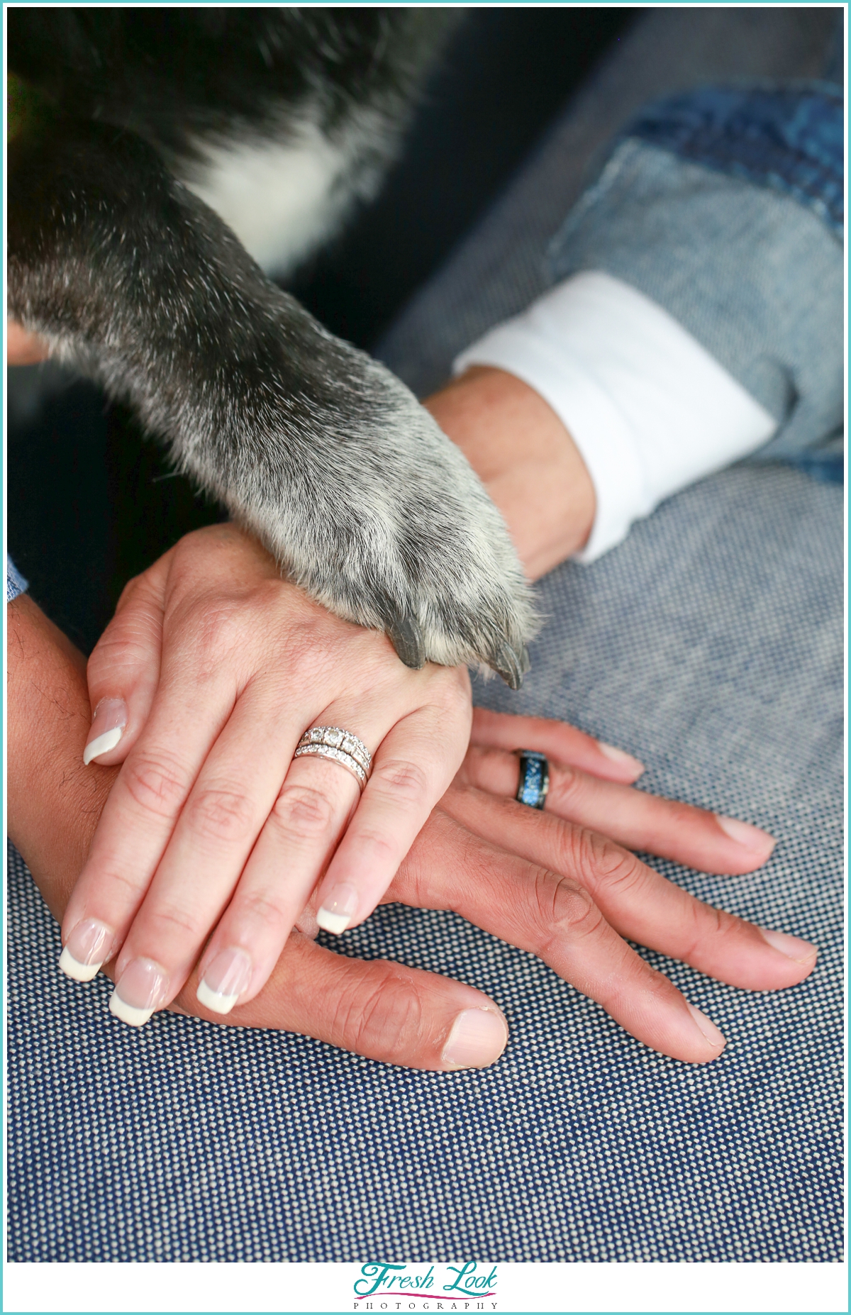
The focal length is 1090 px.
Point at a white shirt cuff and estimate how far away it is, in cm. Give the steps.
Location: (626, 396)
Opposite edges: (529, 309), (715, 469)
Size in pixels = √((715 − 529)² + (469 − 309)²) = 245 px
True size ≈ 8.2 cm
Depth = focal length × true size ÷ size in pixels = 1090 × 8.2 ÷ 245 = 36.5 cm
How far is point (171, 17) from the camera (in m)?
0.327
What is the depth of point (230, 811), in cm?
25.3
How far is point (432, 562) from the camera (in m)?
0.281
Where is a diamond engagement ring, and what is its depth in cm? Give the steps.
Location: (337, 750)
Opposite edges: (304, 734), (371, 765)
Size in pixels = √((371 − 304)² + (765 − 734)²) = 74 px
True size ≈ 1.8 cm
Depth = focal length × true size ÷ size in pixels = 1090 × 1.8 ÷ 74 = 26.5 cm
